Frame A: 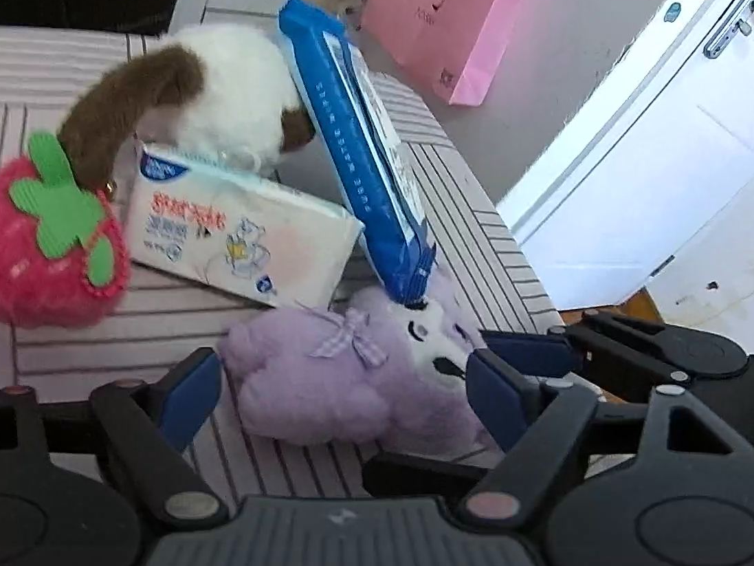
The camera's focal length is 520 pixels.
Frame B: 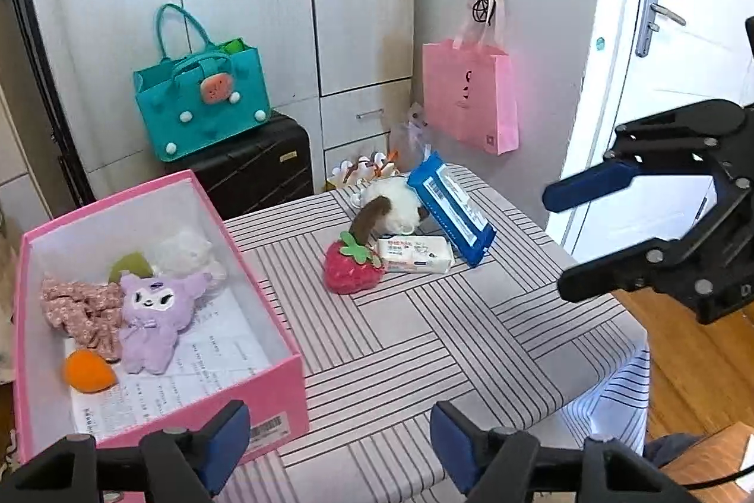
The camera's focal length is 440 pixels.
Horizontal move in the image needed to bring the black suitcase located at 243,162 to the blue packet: right.
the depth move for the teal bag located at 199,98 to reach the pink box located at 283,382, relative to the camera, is closer
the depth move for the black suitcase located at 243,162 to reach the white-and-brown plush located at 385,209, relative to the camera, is closer
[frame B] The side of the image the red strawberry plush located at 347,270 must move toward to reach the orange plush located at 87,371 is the left.
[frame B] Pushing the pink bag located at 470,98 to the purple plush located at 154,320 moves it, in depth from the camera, closer
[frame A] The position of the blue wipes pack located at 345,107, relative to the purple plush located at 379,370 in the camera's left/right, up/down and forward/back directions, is 1.1 cm to the left, 9.4 cm up and 2.4 cm forward.
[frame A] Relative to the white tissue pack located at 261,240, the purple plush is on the right in the image.
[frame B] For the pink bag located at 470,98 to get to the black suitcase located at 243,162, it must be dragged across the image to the left.
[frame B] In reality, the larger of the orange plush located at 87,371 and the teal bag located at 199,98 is the teal bag.
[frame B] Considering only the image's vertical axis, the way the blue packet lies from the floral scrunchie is up.
